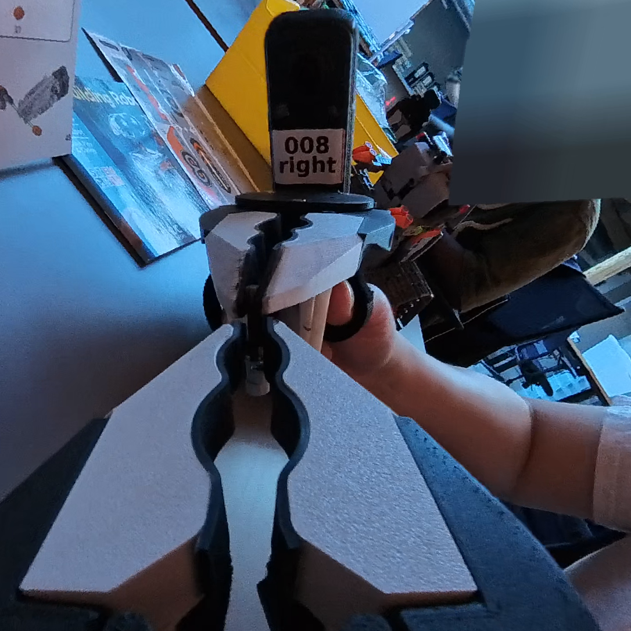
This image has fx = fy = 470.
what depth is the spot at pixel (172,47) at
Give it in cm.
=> I'd say 49.2 cm.
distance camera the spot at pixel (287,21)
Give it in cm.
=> Around 23.7 cm.
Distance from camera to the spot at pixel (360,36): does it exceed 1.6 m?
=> yes
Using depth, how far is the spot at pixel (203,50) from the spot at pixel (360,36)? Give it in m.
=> Around 3.406 m, point to point.
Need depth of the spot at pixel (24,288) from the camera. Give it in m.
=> Somewhere near 0.178 m.
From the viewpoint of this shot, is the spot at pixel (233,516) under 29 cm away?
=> yes
